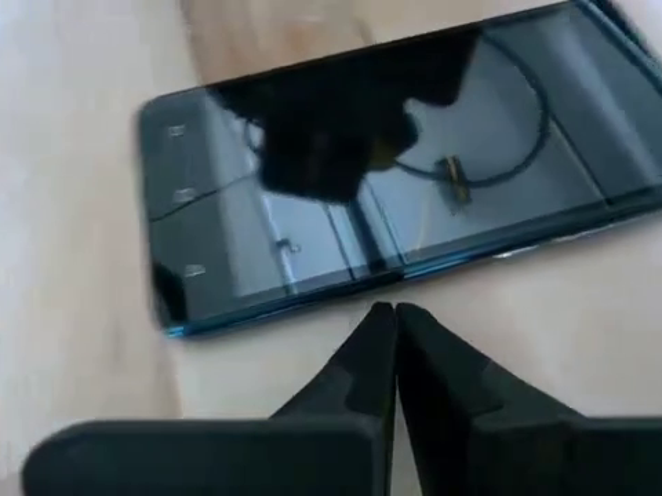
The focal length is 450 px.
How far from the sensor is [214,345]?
11.0 centimetres

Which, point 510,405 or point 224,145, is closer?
point 510,405

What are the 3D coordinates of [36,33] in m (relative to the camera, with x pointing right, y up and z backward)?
(-0.097, 0.071, -0.153)

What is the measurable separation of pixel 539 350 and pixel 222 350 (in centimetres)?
7.6

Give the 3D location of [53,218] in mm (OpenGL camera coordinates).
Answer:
(-77, 8, -128)

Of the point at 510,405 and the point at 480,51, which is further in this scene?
the point at 480,51

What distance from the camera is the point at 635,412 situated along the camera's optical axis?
97mm

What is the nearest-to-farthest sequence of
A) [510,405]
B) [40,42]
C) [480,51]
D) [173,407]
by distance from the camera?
[510,405] < [173,407] < [480,51] < [40,42]

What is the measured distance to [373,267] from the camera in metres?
0.11

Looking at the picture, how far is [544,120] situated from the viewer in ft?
0.39

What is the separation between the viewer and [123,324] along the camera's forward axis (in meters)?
0.12

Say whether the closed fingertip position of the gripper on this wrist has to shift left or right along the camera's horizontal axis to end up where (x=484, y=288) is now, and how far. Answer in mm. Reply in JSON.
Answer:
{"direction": "right", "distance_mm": 21}

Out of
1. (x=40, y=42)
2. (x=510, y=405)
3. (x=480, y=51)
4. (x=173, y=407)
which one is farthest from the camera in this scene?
(x=40, y=42)

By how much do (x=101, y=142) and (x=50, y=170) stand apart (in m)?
0.02

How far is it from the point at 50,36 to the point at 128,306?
0.331 feet

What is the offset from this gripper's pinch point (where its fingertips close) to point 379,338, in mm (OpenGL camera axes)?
(-8, 2, 26)

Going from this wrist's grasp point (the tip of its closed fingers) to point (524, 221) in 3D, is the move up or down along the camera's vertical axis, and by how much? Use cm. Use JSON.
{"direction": "up", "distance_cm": 2.5}

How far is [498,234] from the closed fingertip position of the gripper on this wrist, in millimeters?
33

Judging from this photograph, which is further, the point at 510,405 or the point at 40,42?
the point at 40,42

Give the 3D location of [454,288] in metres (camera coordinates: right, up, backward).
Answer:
(0.031, -0.010, -0.111)

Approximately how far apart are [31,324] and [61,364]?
1.5cm

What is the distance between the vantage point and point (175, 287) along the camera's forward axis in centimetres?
11.2

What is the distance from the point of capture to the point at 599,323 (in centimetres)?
10.4

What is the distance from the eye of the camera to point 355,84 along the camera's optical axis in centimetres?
12.9

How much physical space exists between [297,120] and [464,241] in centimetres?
5.7

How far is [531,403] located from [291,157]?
0.09 meters

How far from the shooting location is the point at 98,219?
0.13m
